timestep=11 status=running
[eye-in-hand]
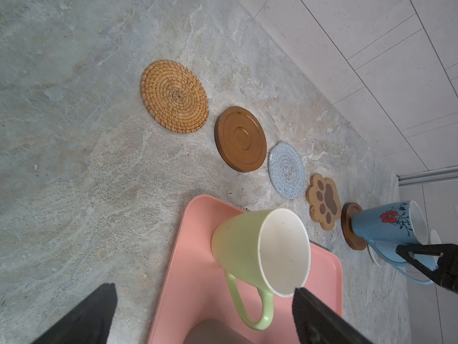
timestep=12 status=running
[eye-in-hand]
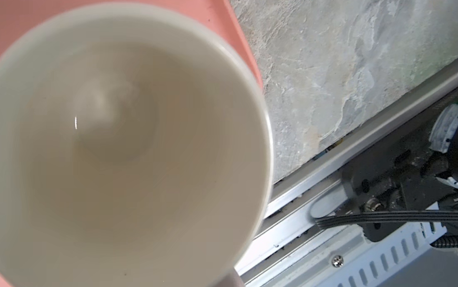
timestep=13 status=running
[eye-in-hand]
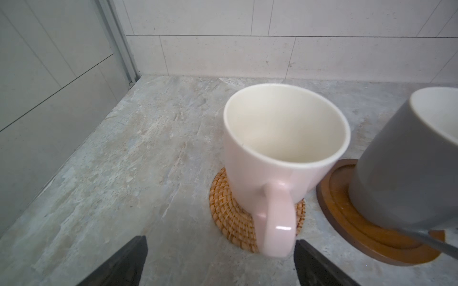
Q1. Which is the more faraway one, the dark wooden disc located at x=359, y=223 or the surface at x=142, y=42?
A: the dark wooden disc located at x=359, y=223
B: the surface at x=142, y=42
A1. B

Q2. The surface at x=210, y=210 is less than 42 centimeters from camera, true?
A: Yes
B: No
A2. A

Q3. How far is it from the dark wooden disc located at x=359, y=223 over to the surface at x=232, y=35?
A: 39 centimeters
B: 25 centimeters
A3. A

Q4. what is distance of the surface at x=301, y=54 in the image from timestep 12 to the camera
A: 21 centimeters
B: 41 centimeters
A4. A

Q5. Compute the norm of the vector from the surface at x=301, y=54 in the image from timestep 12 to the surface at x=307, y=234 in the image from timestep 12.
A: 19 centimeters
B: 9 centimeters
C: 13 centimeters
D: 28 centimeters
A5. C

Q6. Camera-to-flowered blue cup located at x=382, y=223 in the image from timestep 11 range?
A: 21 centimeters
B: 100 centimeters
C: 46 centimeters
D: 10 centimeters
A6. C

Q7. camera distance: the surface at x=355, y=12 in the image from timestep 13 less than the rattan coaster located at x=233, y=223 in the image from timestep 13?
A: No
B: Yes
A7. A

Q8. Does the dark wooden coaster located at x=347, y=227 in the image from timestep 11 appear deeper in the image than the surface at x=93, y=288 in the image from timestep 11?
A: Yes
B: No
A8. A

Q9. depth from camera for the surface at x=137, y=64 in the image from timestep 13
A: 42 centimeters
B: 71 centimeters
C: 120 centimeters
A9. A

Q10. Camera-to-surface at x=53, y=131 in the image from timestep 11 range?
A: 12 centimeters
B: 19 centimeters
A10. B

